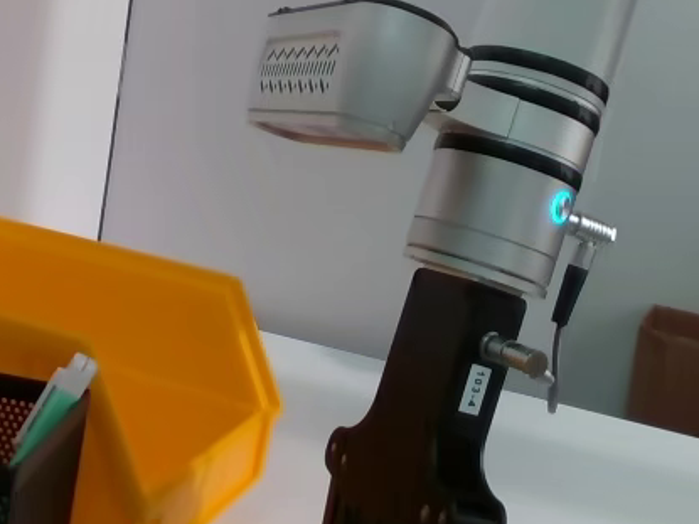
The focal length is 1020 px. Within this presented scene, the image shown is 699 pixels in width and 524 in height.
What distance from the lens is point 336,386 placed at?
73.7 centimetres

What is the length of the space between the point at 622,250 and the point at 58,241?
7.920 feet

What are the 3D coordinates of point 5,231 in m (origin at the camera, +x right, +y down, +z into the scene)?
(-0.175, -0.016, 0.532)

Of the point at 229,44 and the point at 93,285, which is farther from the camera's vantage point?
the point at 229,44

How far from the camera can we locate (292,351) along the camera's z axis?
794 mm

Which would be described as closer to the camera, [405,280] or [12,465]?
[12,465]

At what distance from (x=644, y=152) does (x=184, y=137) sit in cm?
206.6

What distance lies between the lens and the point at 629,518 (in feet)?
2.01

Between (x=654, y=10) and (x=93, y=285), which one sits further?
(x=654, y=10)

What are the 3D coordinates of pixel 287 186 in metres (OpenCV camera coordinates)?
(-0.051, -0.063, 0.846)

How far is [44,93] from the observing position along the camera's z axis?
29.39 inches

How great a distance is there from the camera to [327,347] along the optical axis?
32.24 inches

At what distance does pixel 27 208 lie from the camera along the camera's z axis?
76.2 centimetres

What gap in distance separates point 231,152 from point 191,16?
114 mm

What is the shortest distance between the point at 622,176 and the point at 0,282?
93.57 inches

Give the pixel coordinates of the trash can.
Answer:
(101,376)

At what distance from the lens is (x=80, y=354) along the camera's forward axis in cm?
36.4

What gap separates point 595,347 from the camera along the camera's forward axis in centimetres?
285.0
